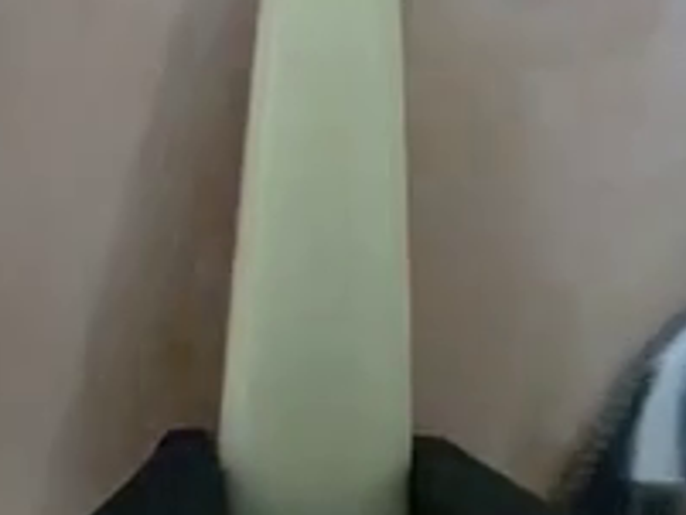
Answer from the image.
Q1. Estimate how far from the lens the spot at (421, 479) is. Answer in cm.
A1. about 9.6 cm

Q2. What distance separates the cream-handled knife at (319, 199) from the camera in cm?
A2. about 10.1 cm

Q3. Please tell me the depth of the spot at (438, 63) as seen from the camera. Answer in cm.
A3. about 10.8 cm

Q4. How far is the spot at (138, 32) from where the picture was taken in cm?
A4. about 10.5 cm

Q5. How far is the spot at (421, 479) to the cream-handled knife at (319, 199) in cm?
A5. about 2.6 cm

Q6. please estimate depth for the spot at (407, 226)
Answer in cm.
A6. about 10.9 cm

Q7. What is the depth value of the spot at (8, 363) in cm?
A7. about 10.7 cm

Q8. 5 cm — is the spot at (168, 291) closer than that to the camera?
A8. no

